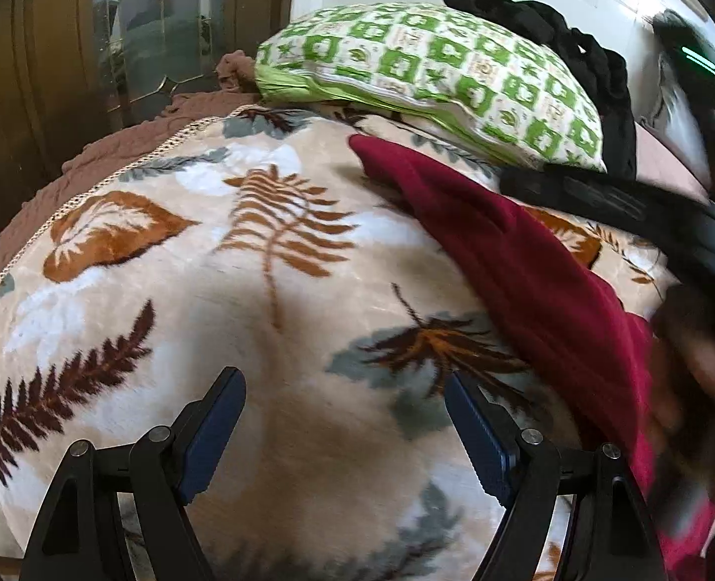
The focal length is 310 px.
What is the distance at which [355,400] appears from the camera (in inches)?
6.11

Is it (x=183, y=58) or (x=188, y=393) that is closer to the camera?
(x=188, y=393)

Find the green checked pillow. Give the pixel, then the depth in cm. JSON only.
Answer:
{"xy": [428, 71], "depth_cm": 27.8}

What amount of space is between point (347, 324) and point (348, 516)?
4.29 inches

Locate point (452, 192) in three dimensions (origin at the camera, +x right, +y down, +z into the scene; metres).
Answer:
(0.081, -0.084, 0.245)

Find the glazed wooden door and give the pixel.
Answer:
(114, 55)

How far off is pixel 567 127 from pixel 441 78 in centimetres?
16.0

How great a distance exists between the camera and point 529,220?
0.785ft

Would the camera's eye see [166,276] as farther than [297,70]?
No

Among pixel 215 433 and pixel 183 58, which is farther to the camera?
pixel 183 58

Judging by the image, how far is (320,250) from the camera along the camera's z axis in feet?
0.680

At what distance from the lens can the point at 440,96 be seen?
296 millimetres

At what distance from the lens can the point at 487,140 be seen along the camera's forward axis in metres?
0.312

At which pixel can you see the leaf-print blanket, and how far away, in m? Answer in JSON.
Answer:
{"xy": [228, 320], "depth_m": 0.134}

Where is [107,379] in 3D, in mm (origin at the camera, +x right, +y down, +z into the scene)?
(-143, 51, 128)

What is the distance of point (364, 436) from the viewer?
14.3 centimetres

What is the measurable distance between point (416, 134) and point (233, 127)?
0.722 ft

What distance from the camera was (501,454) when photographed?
67 mm

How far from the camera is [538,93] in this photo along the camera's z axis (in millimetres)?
257

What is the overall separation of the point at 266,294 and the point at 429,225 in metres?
0.165
